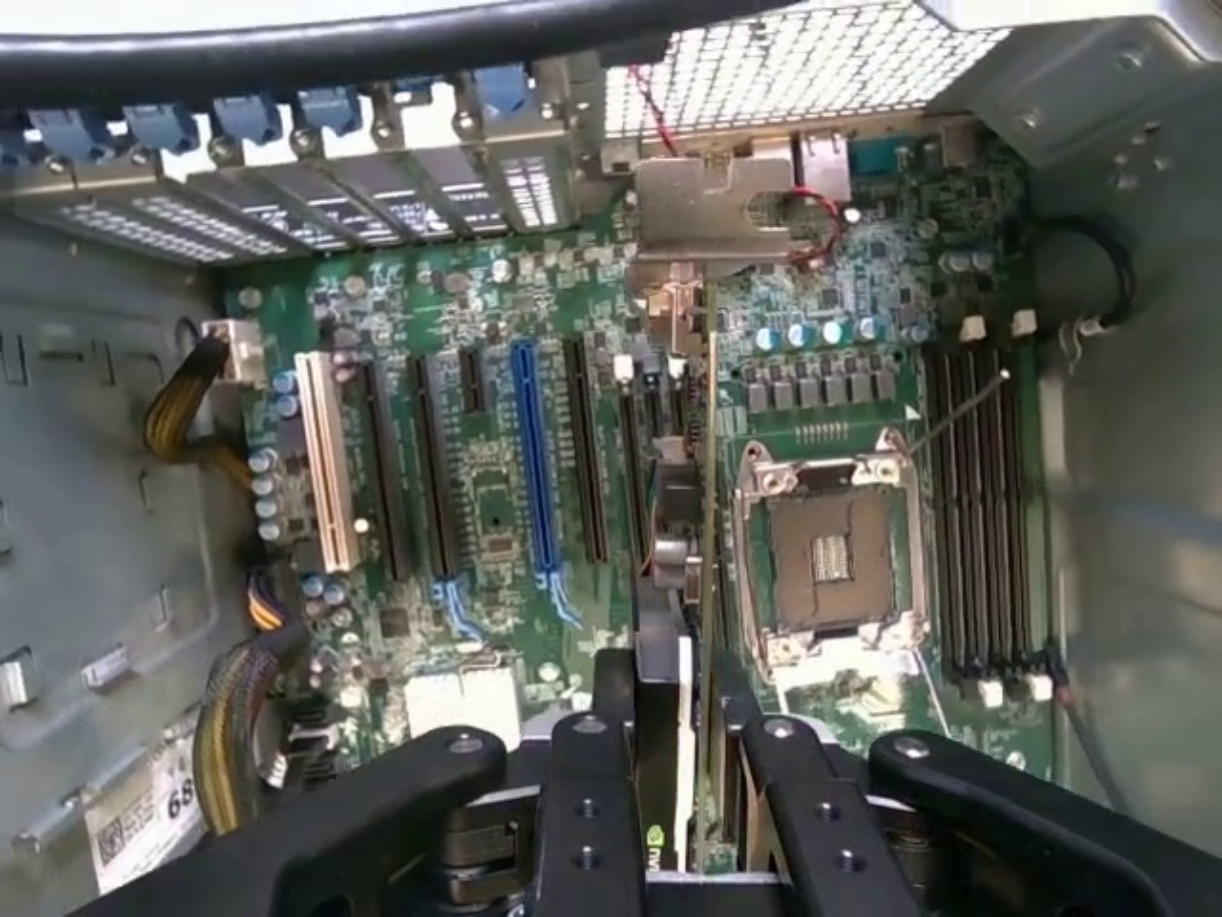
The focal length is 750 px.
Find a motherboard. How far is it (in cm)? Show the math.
Position in the image: (468, 411)
Edges: (257, 494), (1037, 454)
Size in the image = √((1037 - 257)² + (494 - 454)²) = 781 px
True size ≈ 31.7 cm
Distance from the camera = focal length × true size / size in the image = 750 × 31.7 / 781 = 30.4 cm
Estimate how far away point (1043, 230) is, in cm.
28.4
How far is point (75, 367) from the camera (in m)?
0.22
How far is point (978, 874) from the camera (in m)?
0.09
